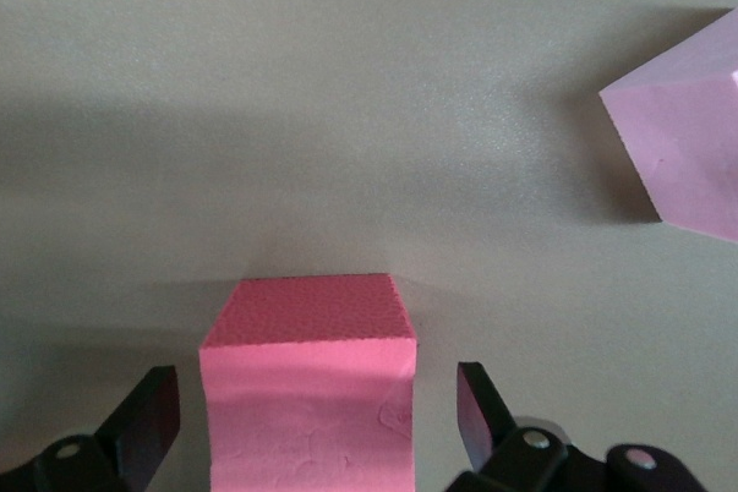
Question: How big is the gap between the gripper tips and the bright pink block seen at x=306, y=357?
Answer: Approx. 4.1 cm

